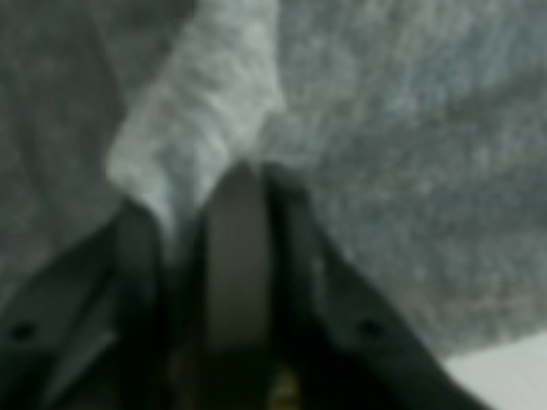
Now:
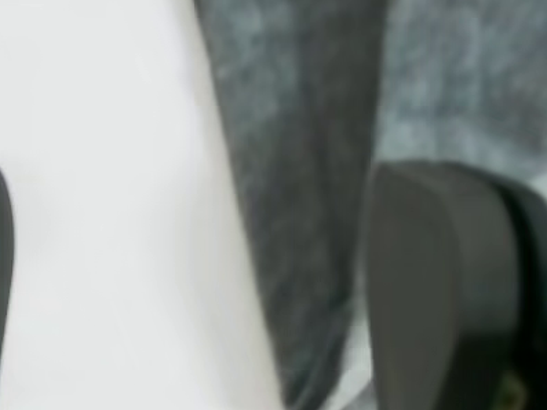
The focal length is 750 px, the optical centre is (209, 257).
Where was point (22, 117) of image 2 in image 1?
out of view
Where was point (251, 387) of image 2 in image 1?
hidden
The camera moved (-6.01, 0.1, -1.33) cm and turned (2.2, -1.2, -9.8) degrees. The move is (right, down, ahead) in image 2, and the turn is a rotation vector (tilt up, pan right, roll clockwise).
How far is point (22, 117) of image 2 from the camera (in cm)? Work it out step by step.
In image 1: out of view, so can't triangulate
Estimated depth ~ 21.0 cm
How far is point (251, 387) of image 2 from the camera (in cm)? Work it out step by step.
In image 1: hidden, so can't triangulate
Estimated depth ~ 20.2 cm
